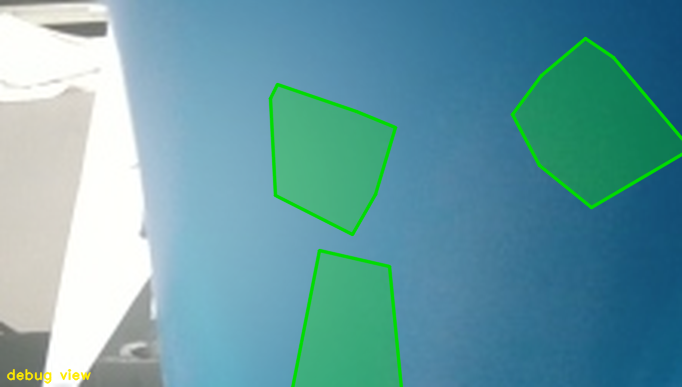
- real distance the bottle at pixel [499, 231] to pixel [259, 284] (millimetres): 17
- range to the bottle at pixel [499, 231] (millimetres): 43
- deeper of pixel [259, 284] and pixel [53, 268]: pixel [53, 268]
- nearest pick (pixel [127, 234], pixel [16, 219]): pixel [127, 234]
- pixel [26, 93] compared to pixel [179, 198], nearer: pixel [179, 198]
